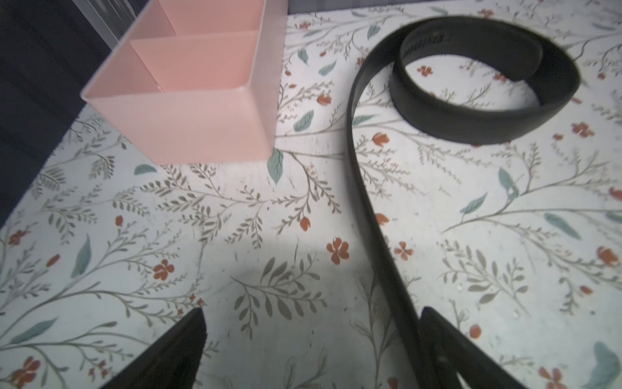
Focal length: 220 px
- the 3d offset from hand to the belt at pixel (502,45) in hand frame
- Right 7.6 inches; up 4.5 inches; forward 7.8 inches
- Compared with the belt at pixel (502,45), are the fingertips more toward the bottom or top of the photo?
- Bottom
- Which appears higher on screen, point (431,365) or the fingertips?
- The fingertips
